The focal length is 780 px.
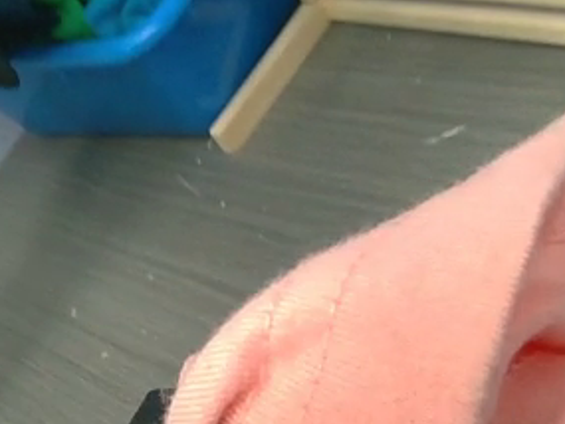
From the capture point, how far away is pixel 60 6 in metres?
0.518

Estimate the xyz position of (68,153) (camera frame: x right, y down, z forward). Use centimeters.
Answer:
(-19.2, -5.2, 69.5)

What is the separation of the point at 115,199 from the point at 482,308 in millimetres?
567

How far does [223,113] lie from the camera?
0.581m

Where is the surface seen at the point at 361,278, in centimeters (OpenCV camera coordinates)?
(0.8, 0.7, 8.6)

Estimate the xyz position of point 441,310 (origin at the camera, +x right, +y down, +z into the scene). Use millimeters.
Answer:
(16, 10, 81)

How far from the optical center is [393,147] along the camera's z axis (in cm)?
52.0

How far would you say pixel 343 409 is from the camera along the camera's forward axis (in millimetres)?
79

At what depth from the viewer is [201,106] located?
1.907ft

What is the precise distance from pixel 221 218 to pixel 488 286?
0.478m

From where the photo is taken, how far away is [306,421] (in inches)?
3.14

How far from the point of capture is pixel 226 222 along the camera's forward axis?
21.66 inches

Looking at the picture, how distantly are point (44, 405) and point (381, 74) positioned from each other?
13.03 inches

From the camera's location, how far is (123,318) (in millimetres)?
543

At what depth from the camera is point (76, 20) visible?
51.9cm

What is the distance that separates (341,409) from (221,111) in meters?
0.526

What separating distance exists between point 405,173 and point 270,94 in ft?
0.466
